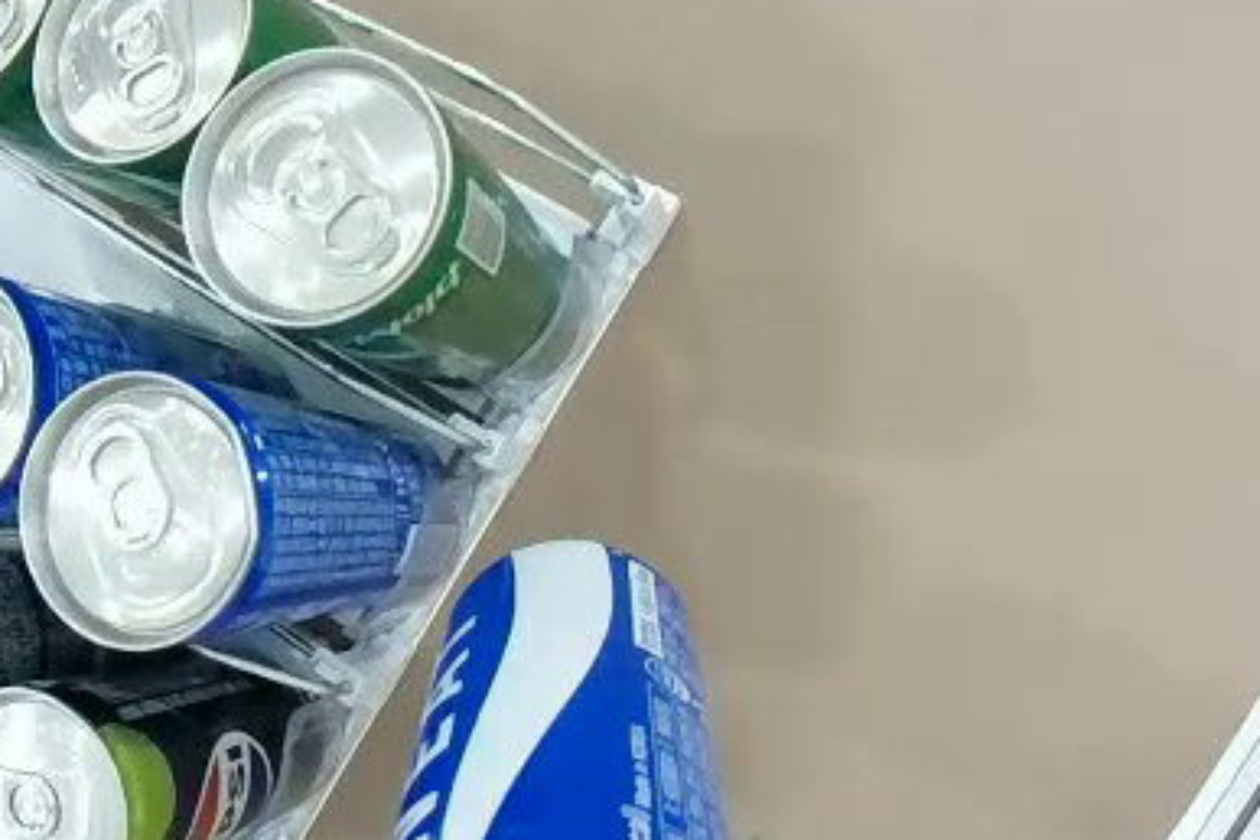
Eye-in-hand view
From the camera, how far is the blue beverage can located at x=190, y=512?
20.8 cm
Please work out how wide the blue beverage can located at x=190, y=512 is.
4.6 cm
